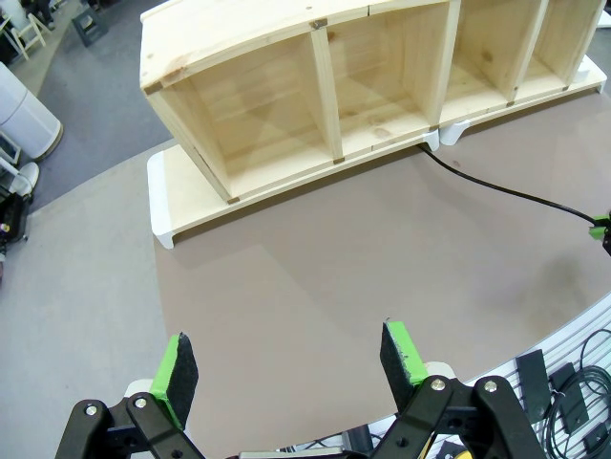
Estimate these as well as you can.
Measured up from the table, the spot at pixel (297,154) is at 2.7 inches.
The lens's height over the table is 21.4 inches.
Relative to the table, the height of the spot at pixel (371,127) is 2.7 inches.
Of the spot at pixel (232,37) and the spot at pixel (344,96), the spot at pixel (344,96) is lower.
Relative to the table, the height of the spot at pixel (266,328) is 0.0 inches.
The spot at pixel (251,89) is 4.6 inches above the table.
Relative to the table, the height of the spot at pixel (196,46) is 13.3 inches.
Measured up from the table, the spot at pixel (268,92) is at 3.8 inches.
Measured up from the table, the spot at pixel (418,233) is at 0.0 inches.
